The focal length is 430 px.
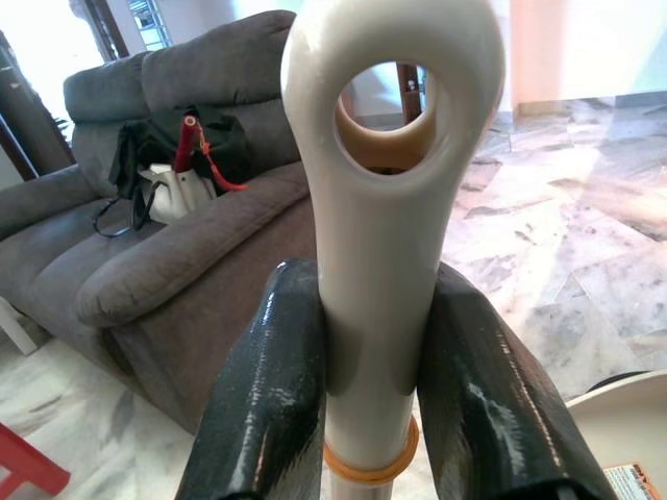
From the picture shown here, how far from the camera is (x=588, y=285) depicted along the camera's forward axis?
1248 mm

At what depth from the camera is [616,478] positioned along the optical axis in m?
0.491

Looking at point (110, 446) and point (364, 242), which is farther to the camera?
point (110, 446)

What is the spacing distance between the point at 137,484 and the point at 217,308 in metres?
0.507

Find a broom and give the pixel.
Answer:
[381, 188]

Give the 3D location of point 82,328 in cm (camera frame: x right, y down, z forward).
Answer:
(-59.9, 18.7, 98.9)

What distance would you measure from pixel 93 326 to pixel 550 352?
3.527 feet

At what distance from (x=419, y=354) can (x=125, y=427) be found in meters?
1.364

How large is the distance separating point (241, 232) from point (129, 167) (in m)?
0.502

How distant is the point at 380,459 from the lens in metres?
0.102

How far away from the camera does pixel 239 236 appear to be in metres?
0.950

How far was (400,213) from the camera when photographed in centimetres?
6.2

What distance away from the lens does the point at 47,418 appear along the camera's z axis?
1.304 metres

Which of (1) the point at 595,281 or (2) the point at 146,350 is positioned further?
(1) the point at 595,281

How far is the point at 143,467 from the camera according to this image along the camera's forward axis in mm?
1067

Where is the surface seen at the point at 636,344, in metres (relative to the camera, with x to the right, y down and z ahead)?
(0.735, 0.234, 1.037)

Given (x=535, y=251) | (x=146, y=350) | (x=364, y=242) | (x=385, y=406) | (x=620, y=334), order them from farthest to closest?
1. (x=535, y=251)
2. (x=620, y=334)
3. (x=146, y=350)
4. (x=385, y=406)
5. (x=364, y=242)

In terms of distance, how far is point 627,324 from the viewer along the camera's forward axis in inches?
43.11
